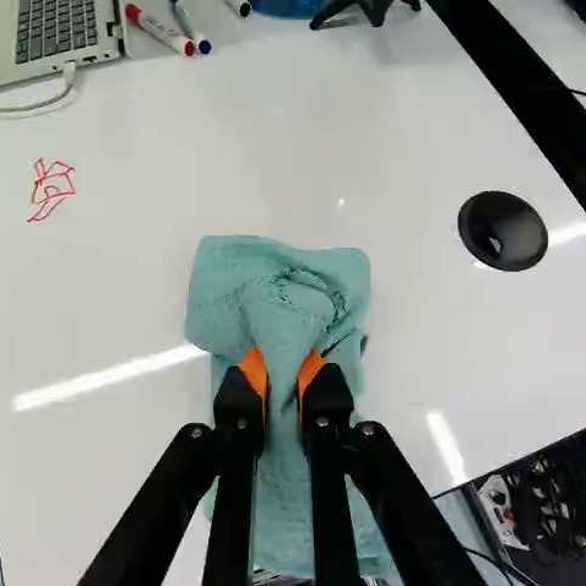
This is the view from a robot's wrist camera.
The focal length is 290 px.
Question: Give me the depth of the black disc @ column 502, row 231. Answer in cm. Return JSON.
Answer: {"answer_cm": 29.0}

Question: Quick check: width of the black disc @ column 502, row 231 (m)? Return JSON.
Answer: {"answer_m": 0.091}

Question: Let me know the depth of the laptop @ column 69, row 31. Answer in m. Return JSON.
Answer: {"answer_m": 0.353}

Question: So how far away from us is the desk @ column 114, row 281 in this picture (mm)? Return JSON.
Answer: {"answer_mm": 269}

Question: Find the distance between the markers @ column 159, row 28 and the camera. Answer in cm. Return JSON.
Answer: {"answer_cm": 35.4}

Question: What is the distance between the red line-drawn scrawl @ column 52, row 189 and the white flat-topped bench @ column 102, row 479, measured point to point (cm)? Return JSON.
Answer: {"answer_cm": 28.2}

